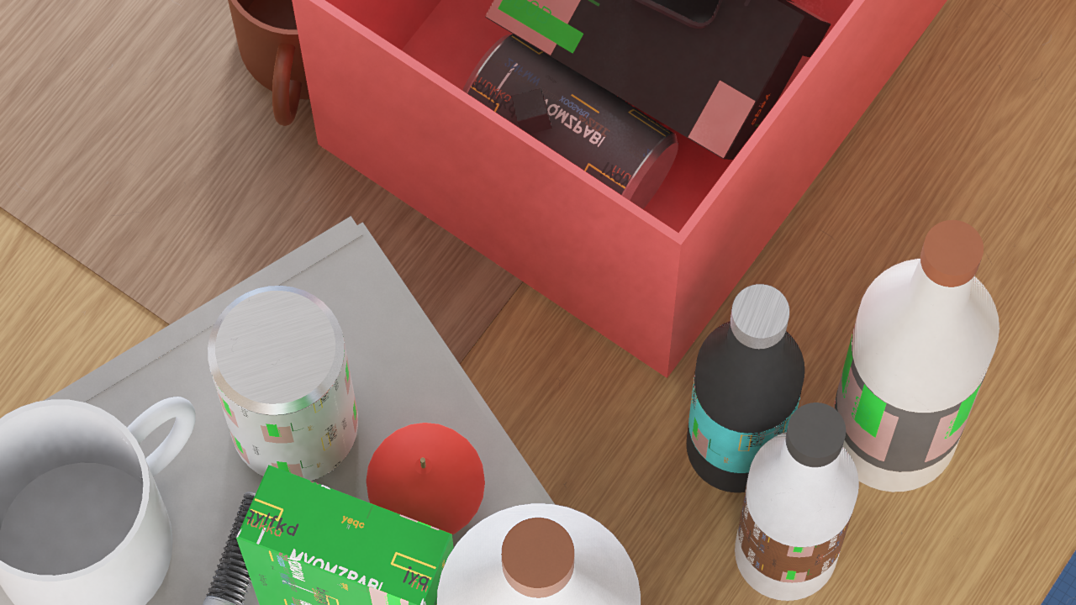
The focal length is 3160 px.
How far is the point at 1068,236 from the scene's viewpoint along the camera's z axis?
1913 millimetres

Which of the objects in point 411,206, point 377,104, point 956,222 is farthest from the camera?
point 411,206

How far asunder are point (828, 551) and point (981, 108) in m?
0.337

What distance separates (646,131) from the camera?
1.865 m

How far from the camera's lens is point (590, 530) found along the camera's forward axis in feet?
4.448

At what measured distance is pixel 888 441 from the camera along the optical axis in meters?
1.773

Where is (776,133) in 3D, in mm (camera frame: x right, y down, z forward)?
(130, -92, 1725)

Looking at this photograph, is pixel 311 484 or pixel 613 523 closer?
pixel 311 484

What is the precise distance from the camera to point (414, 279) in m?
1.903

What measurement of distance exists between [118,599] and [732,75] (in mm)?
505

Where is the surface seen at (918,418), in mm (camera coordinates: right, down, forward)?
(208, 63, 1726)

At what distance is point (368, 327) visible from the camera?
1653mm

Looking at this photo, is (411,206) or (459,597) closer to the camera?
(459,597)

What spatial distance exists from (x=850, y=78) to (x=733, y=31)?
7.3cm

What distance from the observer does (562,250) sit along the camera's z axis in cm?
180.6

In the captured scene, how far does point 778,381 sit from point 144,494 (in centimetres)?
37.5

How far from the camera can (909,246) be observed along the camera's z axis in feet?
6.269
